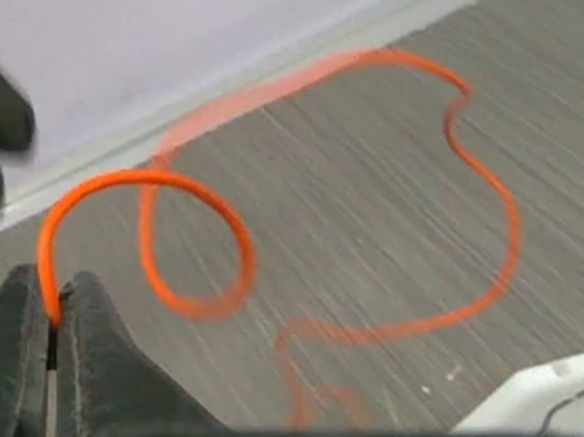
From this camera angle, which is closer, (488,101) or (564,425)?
(564,425)

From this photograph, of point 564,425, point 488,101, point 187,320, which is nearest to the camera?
point 564,425

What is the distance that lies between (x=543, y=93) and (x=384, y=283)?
0.186 metres

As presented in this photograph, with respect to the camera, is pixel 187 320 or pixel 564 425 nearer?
pixel 564 425

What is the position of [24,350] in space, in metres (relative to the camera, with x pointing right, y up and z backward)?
(-0.030, -0.015, -0.101)

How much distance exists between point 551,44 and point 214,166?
244 millimetres

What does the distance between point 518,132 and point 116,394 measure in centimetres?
55.3

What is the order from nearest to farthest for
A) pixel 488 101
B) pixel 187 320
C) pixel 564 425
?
pixel 564 425 → pixel 187 320 → pixel 488 101

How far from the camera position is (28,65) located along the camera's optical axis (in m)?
0.640

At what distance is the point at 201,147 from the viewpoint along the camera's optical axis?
63.3cm

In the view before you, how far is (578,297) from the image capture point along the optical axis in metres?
0.528

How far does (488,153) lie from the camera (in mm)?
605

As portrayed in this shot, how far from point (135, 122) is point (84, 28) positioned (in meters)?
0.090

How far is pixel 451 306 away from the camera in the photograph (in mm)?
530

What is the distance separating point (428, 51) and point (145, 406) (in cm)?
61.7

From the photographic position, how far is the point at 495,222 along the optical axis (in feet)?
1.862

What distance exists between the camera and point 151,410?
0.086m

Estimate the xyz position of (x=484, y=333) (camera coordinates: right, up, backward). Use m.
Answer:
(0.096, -0.060, -0.516)

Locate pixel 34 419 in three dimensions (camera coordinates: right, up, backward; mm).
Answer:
(-24, -19, -84)

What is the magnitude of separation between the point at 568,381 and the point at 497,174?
8.27 inches

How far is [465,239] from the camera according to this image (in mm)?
561

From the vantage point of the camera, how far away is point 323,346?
0.518m
